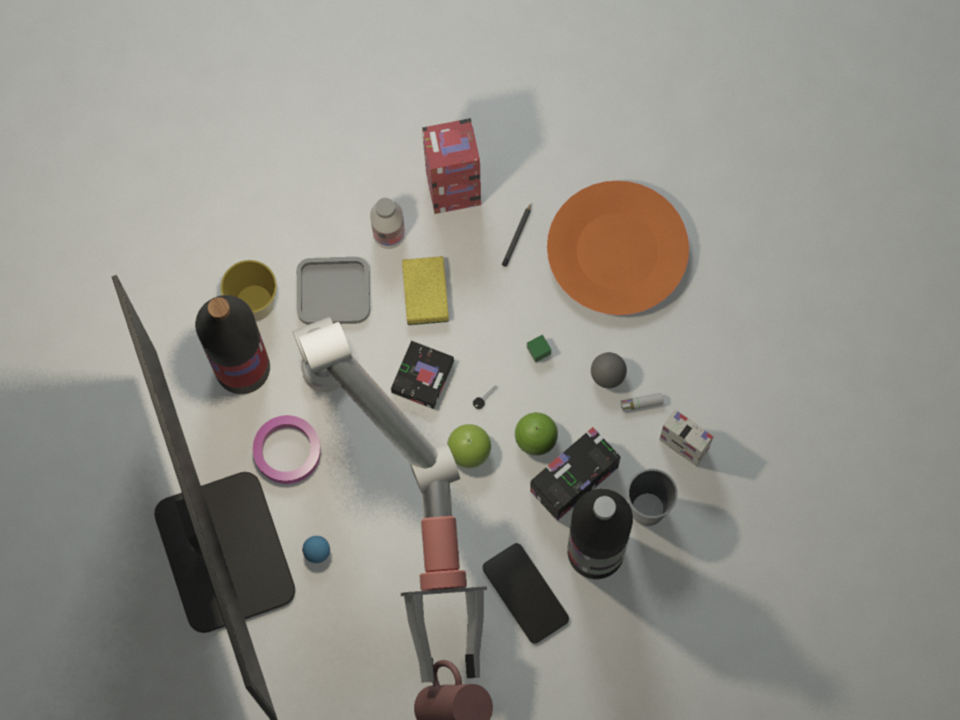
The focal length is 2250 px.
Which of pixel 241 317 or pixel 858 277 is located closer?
pixel 241 317

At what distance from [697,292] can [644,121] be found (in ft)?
0.988

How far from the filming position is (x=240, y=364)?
3.359 m

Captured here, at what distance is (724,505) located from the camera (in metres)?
3.453

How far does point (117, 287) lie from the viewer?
302.8cm

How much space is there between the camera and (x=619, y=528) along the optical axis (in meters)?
3.181

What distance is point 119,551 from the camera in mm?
3441

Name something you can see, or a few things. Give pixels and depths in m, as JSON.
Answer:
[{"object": "mug", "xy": [453, 699], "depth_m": 3.161}, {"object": "bottle", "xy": [387, 223], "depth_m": 3.480}]

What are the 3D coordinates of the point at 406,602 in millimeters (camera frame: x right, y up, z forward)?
(-105, -347, 3214)

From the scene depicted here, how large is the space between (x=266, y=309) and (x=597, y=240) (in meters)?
0.537

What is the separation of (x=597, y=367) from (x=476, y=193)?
0.340 metres

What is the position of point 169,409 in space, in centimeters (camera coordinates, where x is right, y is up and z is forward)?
(-43.9, -7.0, 317.7)

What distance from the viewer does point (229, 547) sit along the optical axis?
11.258ft

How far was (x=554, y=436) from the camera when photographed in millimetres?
3436

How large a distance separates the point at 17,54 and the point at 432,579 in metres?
1.163

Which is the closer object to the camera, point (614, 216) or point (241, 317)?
point (241, 317)

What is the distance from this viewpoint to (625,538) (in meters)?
3.202
